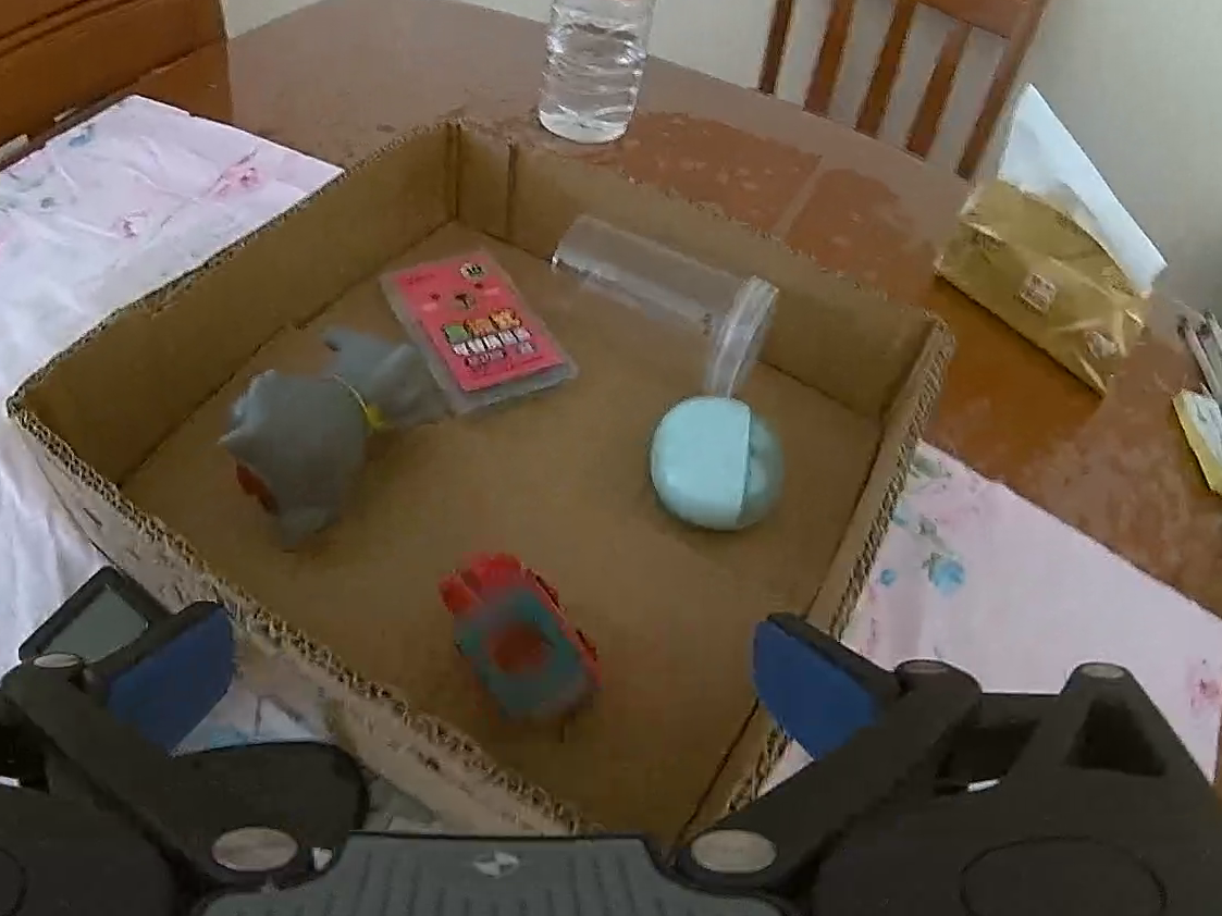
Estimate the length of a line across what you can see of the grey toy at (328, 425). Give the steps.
Physical size: about 7.5 cm
Edge pixels: (242, 487), (423, 358)
Size in the image = sqrt((423 - 242)^2 + (487 - 358)^2) = 222 px
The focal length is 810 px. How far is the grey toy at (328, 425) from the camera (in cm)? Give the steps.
Distance from the camera = focal length * physical size / size in the image = 810 * 7.5 / 222 = 27.4 cm
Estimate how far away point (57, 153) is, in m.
0.480
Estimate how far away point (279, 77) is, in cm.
55.6
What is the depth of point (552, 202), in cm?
36.9
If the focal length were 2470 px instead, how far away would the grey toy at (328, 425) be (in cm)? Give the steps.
Distance from the camera = focal length * physical size / size in the image = 2470 * 7.5 / 222 = 83.4 cm
